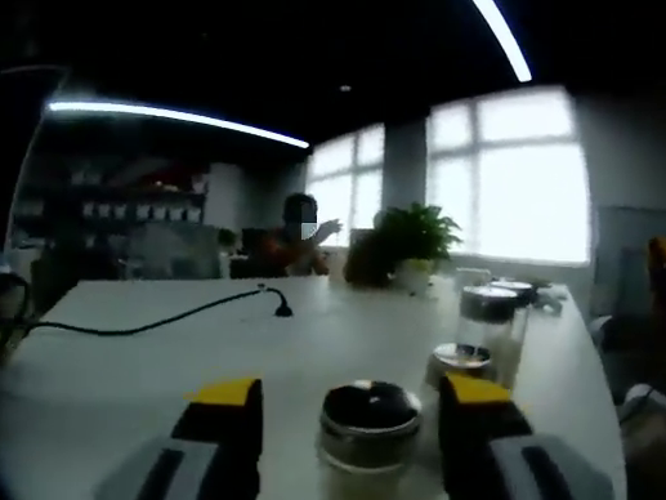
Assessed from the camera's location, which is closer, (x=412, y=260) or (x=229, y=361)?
(x=229, y=361)

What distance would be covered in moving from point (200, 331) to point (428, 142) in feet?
10.378

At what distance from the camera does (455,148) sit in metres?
2.609

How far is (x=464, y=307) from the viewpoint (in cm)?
21.7

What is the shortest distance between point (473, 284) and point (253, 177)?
537.9cm

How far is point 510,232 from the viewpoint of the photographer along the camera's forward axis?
2122 millimetres

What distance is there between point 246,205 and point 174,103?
8.953 ft

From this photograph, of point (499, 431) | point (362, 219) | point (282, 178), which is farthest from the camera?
point (282, 178)

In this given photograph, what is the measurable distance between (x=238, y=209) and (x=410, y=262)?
4.938 m

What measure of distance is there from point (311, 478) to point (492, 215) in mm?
2694

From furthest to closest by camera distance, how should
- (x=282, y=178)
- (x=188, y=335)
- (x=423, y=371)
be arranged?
1. (x=282, y=178)
2. (x=188, y=335)
3. (x=423, y=371)

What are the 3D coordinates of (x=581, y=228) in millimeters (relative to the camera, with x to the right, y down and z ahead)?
(2106, -219, 1564)

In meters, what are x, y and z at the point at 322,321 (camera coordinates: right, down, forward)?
(-0.022, 0.147, 0.544)

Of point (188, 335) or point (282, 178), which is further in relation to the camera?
point (282, 178)

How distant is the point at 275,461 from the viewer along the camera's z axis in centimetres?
14.3

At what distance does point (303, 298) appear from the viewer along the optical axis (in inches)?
30.78

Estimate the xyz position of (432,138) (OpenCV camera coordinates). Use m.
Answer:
(1.145, -1.332, 2.844)

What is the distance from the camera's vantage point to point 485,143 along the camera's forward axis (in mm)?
2323

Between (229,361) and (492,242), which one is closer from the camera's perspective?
(229,361)

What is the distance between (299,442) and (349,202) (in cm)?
384.4

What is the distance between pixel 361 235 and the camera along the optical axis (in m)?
1.243

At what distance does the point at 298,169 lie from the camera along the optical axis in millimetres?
5095

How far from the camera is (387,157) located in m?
3.394
